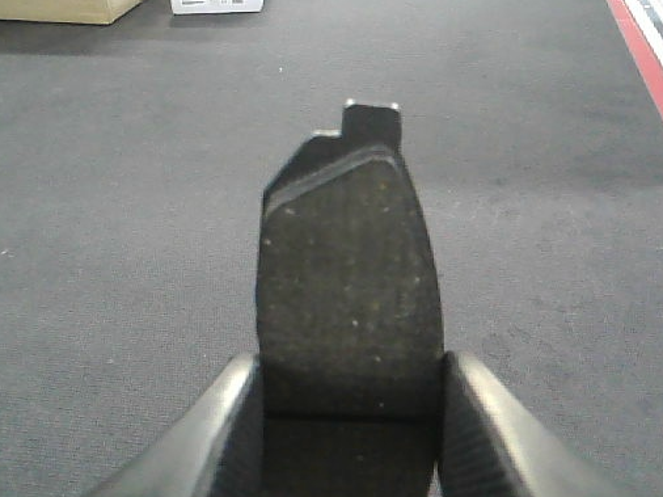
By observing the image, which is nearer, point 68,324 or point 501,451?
point 501,451

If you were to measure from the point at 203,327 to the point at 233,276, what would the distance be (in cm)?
5.8

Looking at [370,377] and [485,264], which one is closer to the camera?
[370,377]

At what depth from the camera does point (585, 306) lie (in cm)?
48.0

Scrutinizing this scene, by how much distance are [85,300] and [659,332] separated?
42.6cm

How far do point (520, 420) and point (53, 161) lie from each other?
2.233ft

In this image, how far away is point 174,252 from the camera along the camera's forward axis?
0.558m

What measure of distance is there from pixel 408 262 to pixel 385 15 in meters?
0.937

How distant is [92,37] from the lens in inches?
37.94

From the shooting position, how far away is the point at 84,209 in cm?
61.6

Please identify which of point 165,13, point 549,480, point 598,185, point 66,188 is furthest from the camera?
point 165,13

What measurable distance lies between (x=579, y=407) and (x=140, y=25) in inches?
33.61

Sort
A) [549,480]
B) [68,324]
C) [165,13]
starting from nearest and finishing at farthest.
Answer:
[549,480] → [68,324] → [165,13]

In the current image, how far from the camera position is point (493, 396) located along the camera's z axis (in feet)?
0.323

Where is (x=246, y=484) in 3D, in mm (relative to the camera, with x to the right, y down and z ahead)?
(-13, 38, 105)

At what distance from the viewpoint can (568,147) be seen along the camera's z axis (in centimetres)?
66.0

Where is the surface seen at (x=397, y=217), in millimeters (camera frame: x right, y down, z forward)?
(13, -6, 123)

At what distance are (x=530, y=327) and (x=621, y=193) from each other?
0.205 m

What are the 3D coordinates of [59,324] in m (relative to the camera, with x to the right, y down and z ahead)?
(-0.203, 0.057, 0.497)

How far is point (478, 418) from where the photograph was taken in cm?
9.4

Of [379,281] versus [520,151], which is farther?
[520,151]

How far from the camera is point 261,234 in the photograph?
124 mm

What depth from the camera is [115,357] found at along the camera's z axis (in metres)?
0.468
